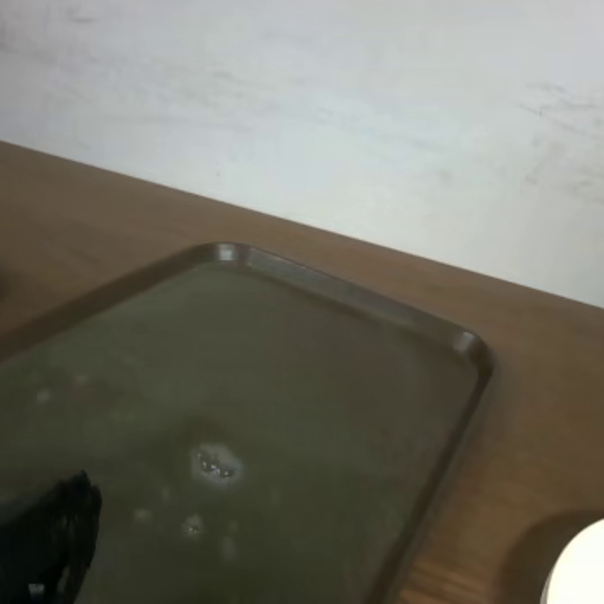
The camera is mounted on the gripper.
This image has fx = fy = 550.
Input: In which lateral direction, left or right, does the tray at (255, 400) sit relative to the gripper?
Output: Left.
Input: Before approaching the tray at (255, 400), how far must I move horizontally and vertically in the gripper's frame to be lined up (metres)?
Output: Left 0.068 metres; down 0.142 metres.
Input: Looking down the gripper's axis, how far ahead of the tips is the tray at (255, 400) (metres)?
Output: 0.233 metres.
